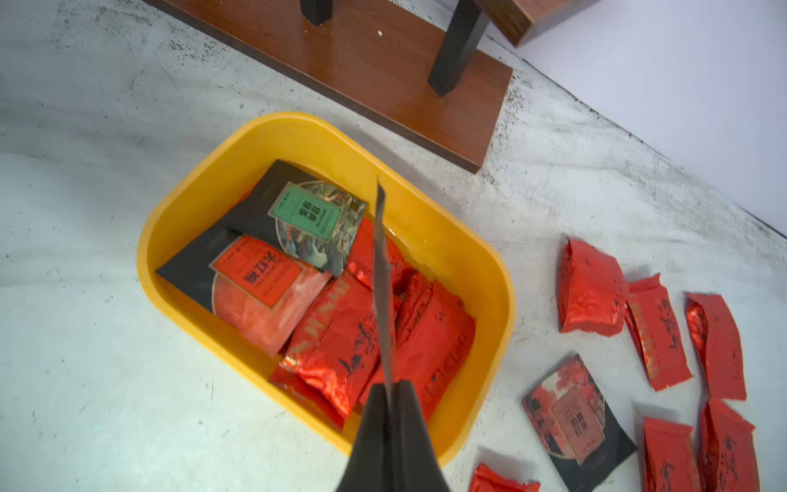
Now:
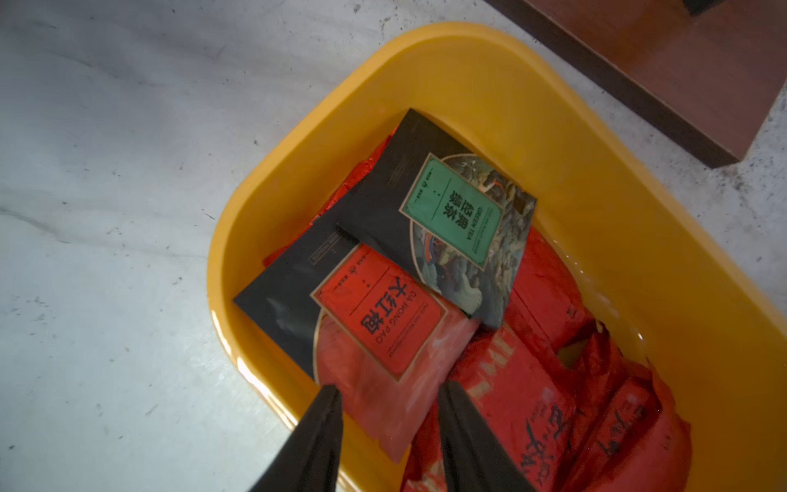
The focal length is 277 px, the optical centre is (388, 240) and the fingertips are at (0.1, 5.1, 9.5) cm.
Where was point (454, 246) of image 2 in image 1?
[306, 231]
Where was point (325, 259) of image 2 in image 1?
[218, 245]
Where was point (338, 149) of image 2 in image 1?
[225, 184]
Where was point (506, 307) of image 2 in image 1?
[345, 263]
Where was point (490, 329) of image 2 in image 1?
[336, 276]
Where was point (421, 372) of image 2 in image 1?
[289, 304]
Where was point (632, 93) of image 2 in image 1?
[418, 138]
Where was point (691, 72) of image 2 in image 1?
[445, 125]
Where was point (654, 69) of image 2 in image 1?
[425, 125]
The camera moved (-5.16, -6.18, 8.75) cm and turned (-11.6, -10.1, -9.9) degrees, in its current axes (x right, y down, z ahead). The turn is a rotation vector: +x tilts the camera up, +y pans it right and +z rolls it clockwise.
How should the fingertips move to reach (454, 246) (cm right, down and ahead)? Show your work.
In image 1: (306, 231)
Lens distortion: small
Corrected for the turn = (306, 231) rotated by (11.6, 10.1, 9.9) degrees = (363, 165)
Disparity in x = 363 − 454 = -91 px
Pixels from centre = 363 − 388 = -25 px
Depth = (focal length × move right − pixels from centre × move ahead) / disparity = (277 × (-5.16) − (-25) × 8.75) / (-91) = (-1429.32 − (-218.75)) / (-91) = -1210.57 / (-91) = 13.3 cm
Right of the camera = (x − centre x) × depth / focal length = (454 − 388) × 13.3 / 277 = 3.2 cm
Down from the camera = (y − centre y) × depth / focal length = (246 − 240) × 13.3 / 277 = 0.3 cm
Offset = (right, down, depth) − fingertips = (3.2, 0.3, 13.3) − (0.1, 5.1, 9.5) = (3.1, -4.8, 3.8) cm
Between the fingers? no
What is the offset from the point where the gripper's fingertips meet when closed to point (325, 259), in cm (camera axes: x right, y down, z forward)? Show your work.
In image 1: (218, 245)
Lens distortion: small
Corrected for the turn = (218, 245) rotated by (11.6, 10.1, 9.9) degrees = (282, 167)
Disparity in y = 167 − 259 = -92 px
Pixels from centre = 167 − 240 = -73 px
Depth = (focal length × move down − pixels from centre × move ahead) / disparity = (277 × (-6.18) − (-73) × 8.75) / (-92) = (-1711.86 − (-638.75)) / (-92) = -1073.11 / (-92) = 11.7 cm
Right of the camera = (x − centre x) × depth / focal length = (325 − 388) × 11.7 / 277 = -2.7 cm
Down from the camera = (y − centre y) × depth / focal length = (259 − 240) × 11.7 / 277 = 0.8 cm
Offset = (right, down, depth) − fingertips = (-2.7, 0.8, 11.7) − (0.1, 5.1, 9.5) = (-2.8, -4.3, 2.2) cm
Between the fingers? no
